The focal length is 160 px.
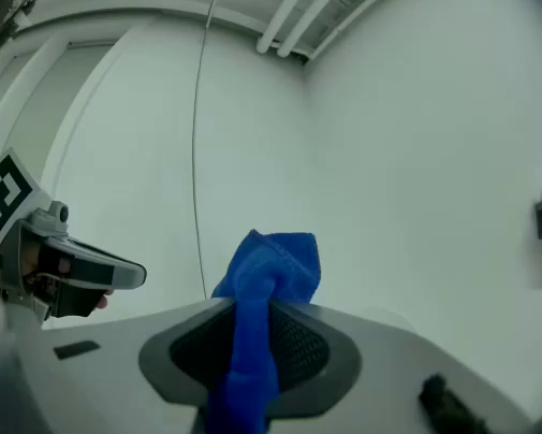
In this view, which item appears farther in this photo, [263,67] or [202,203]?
[263,67]

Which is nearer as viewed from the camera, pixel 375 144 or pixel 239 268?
pixel 239 268

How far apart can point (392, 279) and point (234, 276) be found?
0.764 meters

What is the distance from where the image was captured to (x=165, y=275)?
1.980 feet

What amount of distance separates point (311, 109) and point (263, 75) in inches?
17.83

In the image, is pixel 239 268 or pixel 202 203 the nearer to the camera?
pixel 239 268

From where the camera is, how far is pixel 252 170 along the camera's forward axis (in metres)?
0.882

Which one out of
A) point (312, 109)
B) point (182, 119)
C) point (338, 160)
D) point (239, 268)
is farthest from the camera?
point (312, 109)

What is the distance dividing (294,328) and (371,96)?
1.109 meters

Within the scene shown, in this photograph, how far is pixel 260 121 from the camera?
94.2 cm

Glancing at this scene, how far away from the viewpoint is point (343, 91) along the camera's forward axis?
0.876 m

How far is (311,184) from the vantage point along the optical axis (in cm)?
110.1

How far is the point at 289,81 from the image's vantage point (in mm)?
1136

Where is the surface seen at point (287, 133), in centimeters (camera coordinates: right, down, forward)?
(11.8, -56.6, 104.3)

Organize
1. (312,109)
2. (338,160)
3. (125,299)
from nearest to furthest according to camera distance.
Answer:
(125,299) → (338,160) → (312,109)

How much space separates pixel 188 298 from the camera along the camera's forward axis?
0.640m

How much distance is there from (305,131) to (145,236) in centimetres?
121.7

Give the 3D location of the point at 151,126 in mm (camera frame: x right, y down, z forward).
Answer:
(-578, -457, 616)

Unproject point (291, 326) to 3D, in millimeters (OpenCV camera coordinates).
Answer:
(12, 59, 79)

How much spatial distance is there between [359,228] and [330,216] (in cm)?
20.2

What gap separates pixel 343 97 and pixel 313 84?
427 mm

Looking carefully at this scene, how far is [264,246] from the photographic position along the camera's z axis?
11.4 centimetres

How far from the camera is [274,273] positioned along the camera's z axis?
0.108m
